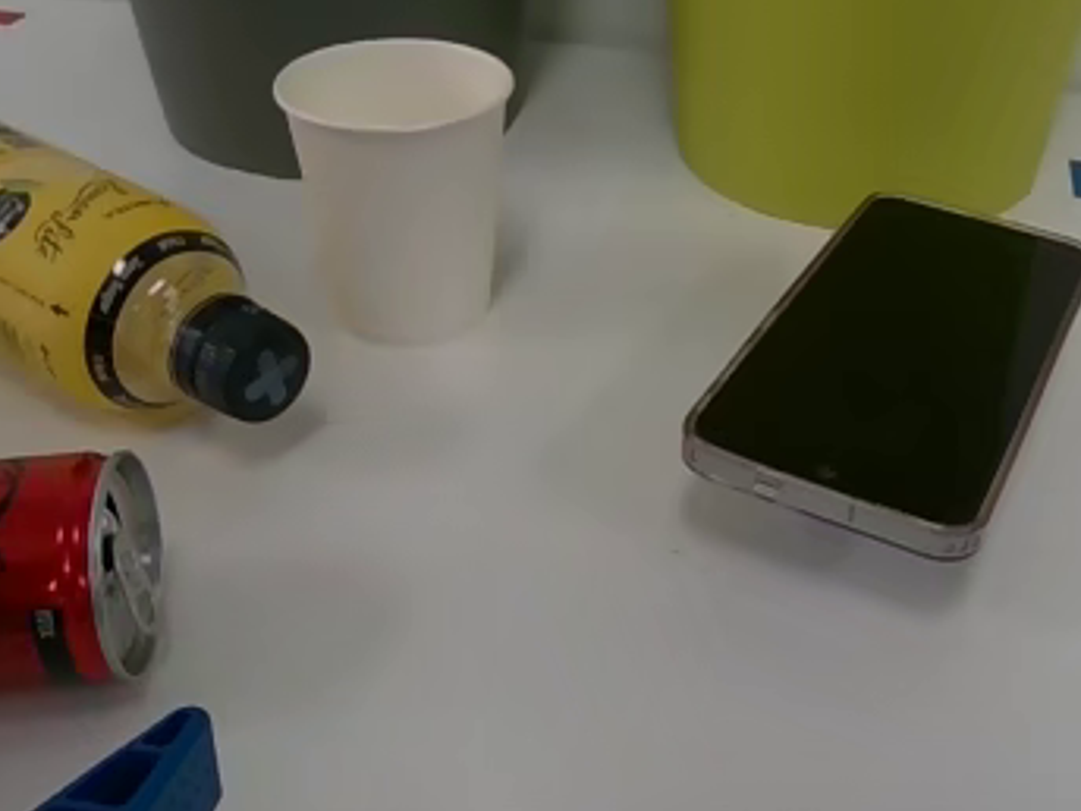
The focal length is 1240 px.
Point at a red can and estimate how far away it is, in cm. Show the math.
Location: (17, 567)
Edge pixels: (43, 457), (43, 680)
Span in pixels = 680 - 457 = 223 px
True span ≈ 5.0 cm
Depth = focal length × true span / span in pixels = 1240 × 5.0 / 223 = 27.8 cm
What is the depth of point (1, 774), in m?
0.265
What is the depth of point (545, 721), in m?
0.284
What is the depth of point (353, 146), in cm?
35.5
